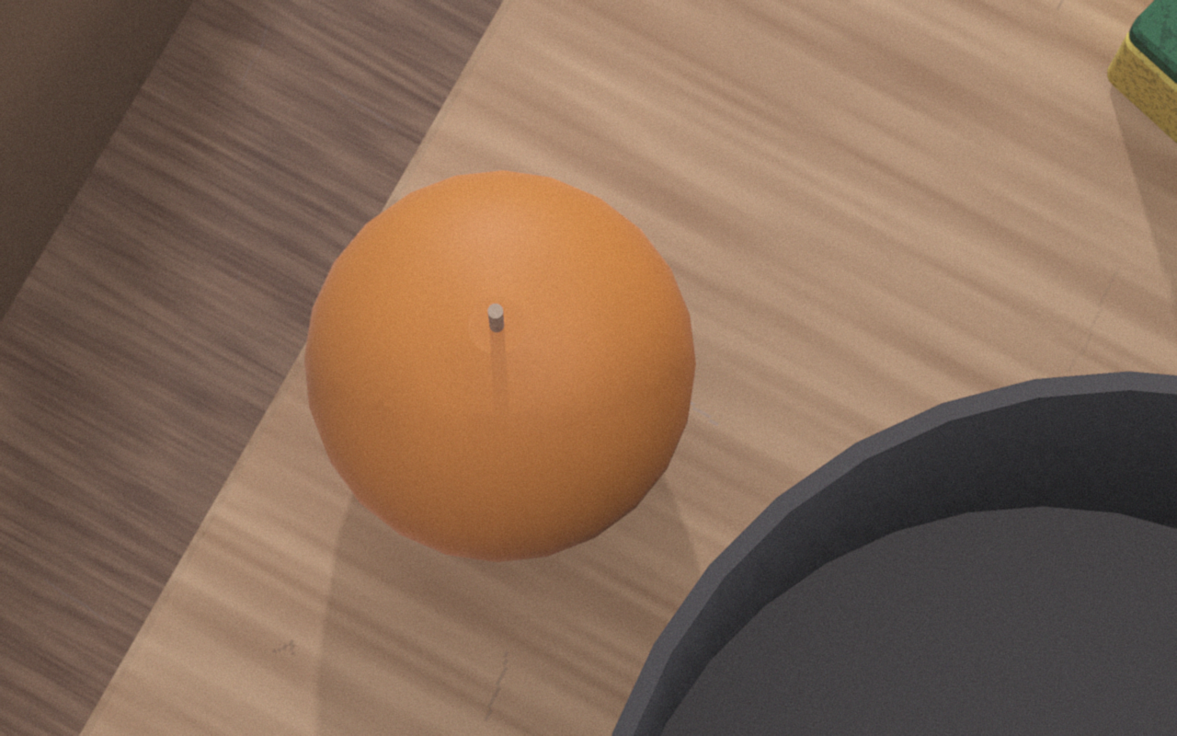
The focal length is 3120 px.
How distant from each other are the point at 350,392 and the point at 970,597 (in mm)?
123

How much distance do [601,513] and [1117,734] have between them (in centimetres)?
10.5

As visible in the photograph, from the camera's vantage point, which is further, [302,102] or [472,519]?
[302,102]

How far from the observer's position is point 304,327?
57.29 inches

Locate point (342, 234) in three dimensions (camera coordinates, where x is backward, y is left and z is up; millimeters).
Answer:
(-1465, 116, 63)

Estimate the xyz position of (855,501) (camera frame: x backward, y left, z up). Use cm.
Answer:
(-51.4, -4.4, -2.2)

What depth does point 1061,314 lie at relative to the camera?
581mm

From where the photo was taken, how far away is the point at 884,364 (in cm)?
57.9

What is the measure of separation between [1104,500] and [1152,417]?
6.5 cm

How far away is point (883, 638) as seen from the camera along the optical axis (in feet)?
1.850

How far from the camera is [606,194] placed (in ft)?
1.921

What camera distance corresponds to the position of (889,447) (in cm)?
47.9

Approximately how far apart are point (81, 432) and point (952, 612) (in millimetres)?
929

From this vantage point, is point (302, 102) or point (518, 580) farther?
point (302, 102)

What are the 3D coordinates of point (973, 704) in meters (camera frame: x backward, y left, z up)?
(-0.561, -0.069, -0.061)

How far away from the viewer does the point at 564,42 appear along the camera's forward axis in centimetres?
59.2

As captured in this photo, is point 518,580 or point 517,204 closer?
point 517,204

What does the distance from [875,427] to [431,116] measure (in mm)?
920

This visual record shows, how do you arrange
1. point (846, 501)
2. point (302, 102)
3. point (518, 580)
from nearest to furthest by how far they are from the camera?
point (846, 501) < point (518, 580) < point (302, 102)

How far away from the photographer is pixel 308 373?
0.539m

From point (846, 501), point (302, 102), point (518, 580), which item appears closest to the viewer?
point (846, 501)

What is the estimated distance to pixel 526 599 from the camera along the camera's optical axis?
569 mm

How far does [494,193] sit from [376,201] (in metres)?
0.944
